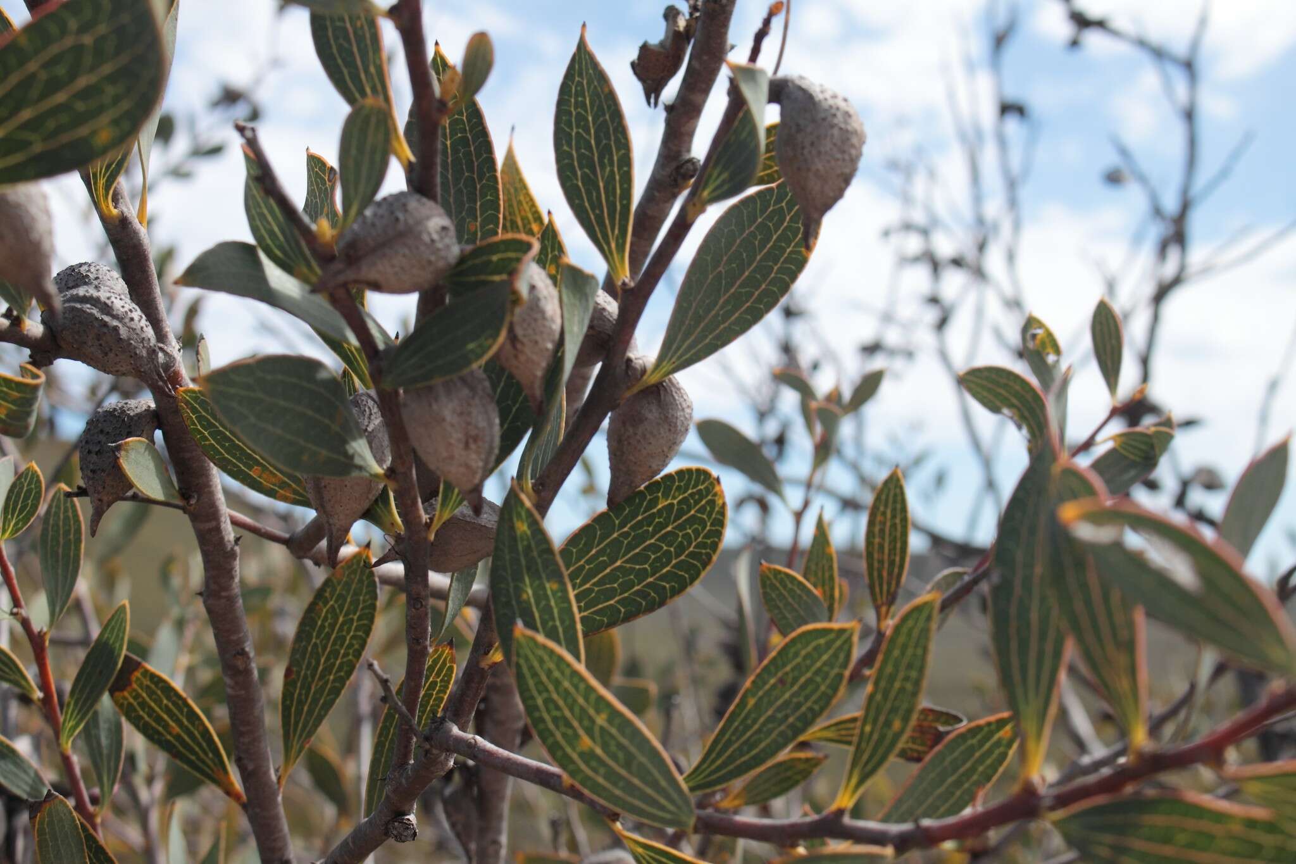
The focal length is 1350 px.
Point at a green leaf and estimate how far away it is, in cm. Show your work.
Pixel: (1028, 610)
Edges: (1028, 773), (1032, 385)
Apparent size = √((1032 − 1028)² + (773 − 385)²) = 388 px
Physical size ≈ 5.8 cm
Distance = focal length × physical size ÷ apparent size = 1350 × 5.8 ÷ 388 = 20.2 cm
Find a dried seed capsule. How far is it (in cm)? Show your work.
Pixel: (816, 145)
Edges: (809, 79), (813, 246)
Apparent size = √((813 − 809)² + (246 − 79)²) = 167 px
Physical size ≈ 2.7 cm
Distance = focal length × physical size ÷ apparent size = 1350 × 2.7 ÷ 167 = 21.8 cm
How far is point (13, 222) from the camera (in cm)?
18.8
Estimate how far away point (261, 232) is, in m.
0.21
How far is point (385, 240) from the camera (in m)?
0.20
